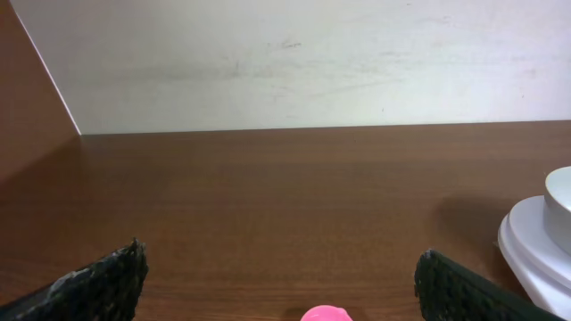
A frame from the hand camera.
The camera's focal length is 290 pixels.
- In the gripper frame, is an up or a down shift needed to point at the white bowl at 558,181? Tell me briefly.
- You'd move down.
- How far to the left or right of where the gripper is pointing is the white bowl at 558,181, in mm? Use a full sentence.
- The lateral shift required before the jaws line up with the white bowl at 558,181 is 255 mm to the right.
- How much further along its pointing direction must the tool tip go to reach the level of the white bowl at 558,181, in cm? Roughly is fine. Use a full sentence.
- The white bowl at 558,181 lies ahead of the gripper tips, along the gripper axis, by 16 cm.
